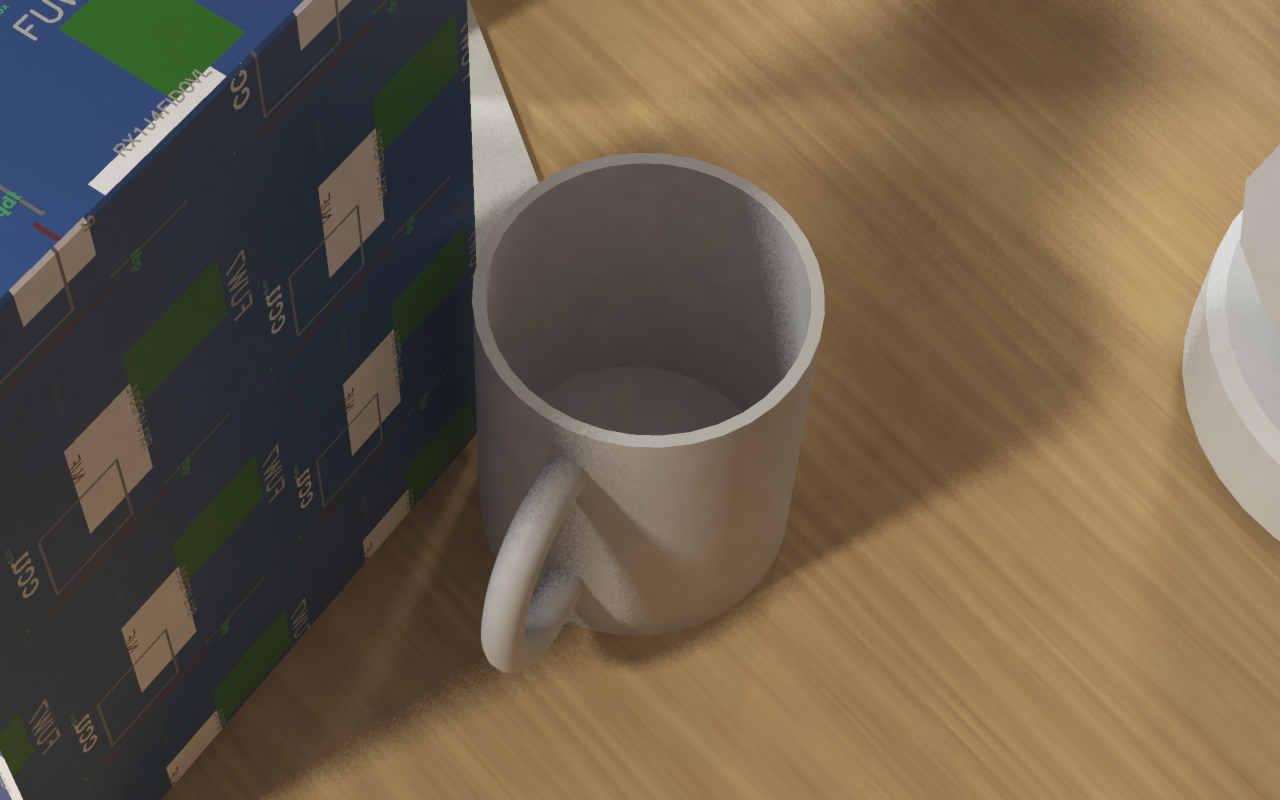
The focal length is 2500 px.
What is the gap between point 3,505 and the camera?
444 mm

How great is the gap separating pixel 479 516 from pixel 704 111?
0.143m

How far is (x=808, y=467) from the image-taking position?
2.108 ft

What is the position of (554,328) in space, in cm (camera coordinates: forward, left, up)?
(62.3, 2.1, 1.8)

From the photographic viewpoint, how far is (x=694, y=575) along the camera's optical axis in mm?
593

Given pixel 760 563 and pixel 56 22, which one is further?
pixel 760 563

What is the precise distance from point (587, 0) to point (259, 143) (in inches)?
11.00

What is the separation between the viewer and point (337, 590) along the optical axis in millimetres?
614

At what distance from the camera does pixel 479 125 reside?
0.692 metres

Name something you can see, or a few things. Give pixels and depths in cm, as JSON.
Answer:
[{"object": "mug", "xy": [637, 349], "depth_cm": 64.4}]

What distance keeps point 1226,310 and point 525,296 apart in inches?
7.01

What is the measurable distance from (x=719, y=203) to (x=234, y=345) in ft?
0.455

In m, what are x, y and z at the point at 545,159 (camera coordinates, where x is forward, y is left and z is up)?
(0.690, 0.026, 0.066)

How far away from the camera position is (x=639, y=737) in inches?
23.70

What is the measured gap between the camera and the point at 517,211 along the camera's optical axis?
22.34 inches

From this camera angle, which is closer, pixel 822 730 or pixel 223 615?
pixel 223 615

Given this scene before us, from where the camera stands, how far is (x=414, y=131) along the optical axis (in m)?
0.510

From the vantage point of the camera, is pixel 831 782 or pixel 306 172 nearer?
pixel 306 172
